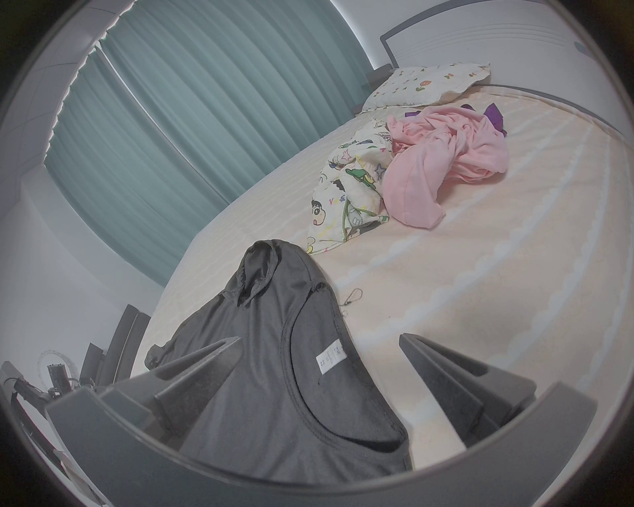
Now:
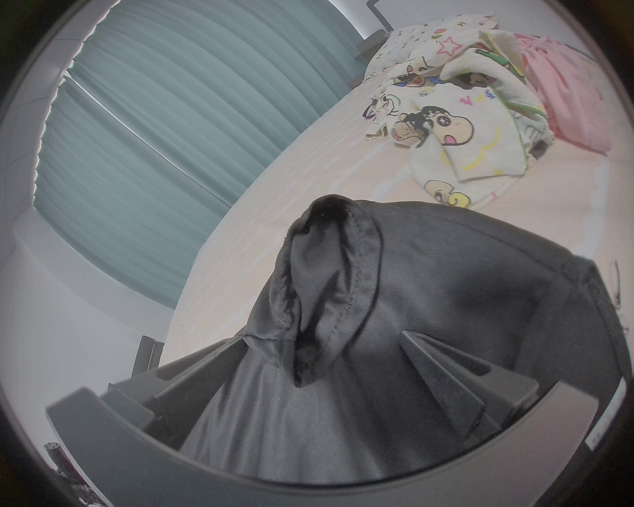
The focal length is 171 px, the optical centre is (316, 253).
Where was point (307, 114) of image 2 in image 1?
[308, 131]
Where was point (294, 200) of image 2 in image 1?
[266, 223]
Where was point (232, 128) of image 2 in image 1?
[240, 133]
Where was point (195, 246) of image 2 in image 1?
[191, 231]
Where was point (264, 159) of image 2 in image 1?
[264, 166]
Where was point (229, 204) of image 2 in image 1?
[226, 201]
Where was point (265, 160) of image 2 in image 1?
[265, 167]
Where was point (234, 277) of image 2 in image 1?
[223, 265]
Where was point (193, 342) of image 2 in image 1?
[189, 303]
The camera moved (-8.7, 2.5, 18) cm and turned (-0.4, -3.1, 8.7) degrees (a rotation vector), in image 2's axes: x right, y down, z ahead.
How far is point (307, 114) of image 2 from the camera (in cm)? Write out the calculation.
Same point in image 1: (308, 131)
Lens distortion: too large to triangulate
Depth ~ 103.1 cm
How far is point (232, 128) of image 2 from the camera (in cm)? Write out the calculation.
Same point in image 1: (240, 133)
Lens distortion: too large to triangulate
Depth ~ 95.5 cm
